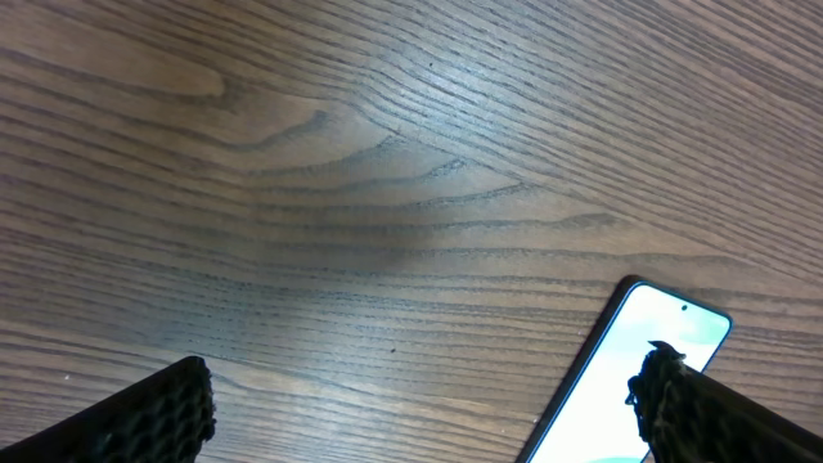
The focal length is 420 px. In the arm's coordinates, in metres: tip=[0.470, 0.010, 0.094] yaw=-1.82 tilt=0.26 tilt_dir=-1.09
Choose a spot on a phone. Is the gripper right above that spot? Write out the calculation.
Phone: pixel (587, 432)
Spot straight below the gripper: (369, 244)
Error right in the picture ≈ 0.122 m
Error up in the picture ≈ -0.120 m
Picture right, in the arm's axes = (cos(yaw), sin(yaw)) = (cos(-1.82), sin(-1.82)) = (-0.247, -0.969)
Picture up, in the arm's axes = (-sin(yaw), cos(yaw)) = (0.969, -0.247)
Move = error right · picture right + error up · picture up = 0.122 · (-0.247, -0.969) + (-0.120) · (0.969, -0.247) = (-0.146, -0.089) m
Target = tip + move = (0.470, 0.010) + (-0.146, -0.089) = (0.324, -0.079) m
Distance to move = √((-0.146)² + (-0.089)²) = 0.171 m
Lined up (within 0.02 m)? 0.171 ≥ 0.02, so no
